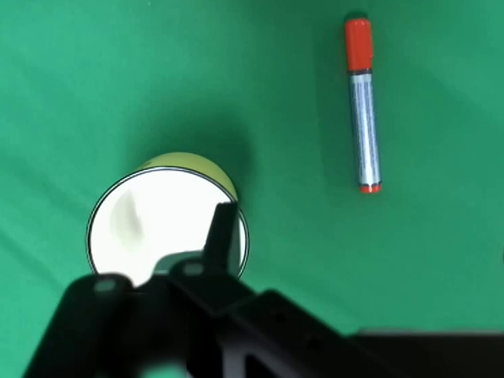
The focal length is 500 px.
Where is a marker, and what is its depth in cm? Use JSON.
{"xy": [357, 26], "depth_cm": 36.0}
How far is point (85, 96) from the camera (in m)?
0.361
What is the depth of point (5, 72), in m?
0.351
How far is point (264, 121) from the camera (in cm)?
37.9
